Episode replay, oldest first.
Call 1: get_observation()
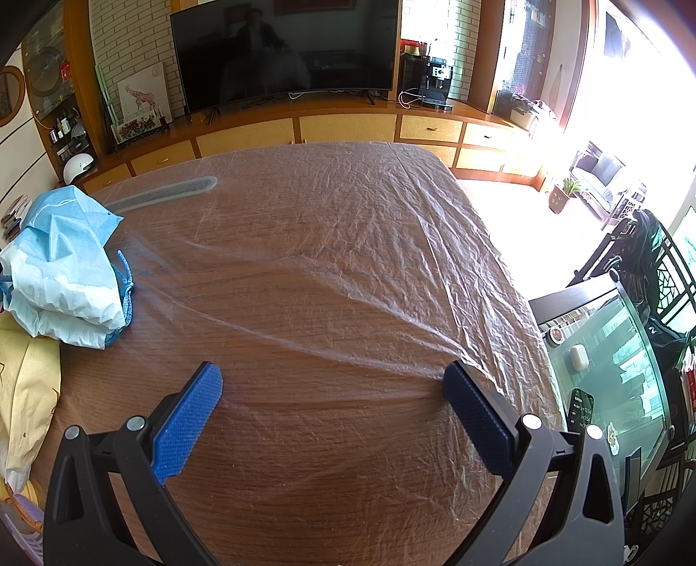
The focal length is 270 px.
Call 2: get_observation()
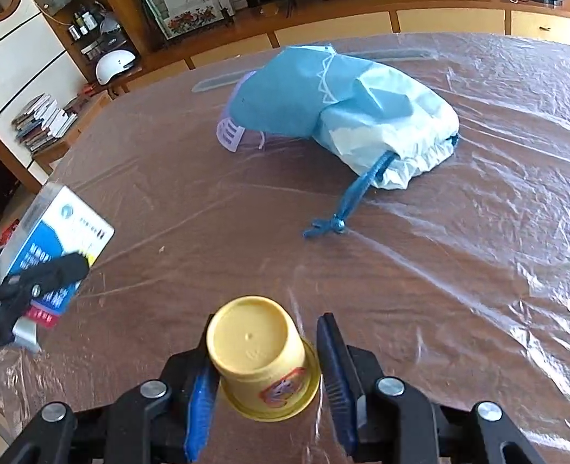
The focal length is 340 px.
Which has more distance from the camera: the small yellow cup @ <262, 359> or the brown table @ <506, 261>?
The brown table

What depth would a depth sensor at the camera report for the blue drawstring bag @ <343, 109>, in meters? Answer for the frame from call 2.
Roughly 0.166 m

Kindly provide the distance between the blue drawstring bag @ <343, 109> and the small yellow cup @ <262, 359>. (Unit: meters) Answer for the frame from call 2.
Roughly 0.131 m

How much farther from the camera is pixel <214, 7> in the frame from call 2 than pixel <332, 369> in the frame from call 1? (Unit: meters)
1.370 m

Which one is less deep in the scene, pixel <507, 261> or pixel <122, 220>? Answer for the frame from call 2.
Pixel <507, 261>

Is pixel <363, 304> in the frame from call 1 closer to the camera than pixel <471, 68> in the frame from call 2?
Yes

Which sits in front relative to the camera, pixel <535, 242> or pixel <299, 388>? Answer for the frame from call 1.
Pixel <299, 388>

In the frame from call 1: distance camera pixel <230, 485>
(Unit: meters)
Roughly 0.085 m

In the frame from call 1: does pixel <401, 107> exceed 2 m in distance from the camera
No

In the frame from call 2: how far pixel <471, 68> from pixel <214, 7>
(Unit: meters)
Roughly 1.727 m

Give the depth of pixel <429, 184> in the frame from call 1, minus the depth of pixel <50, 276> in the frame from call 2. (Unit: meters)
0.071 m

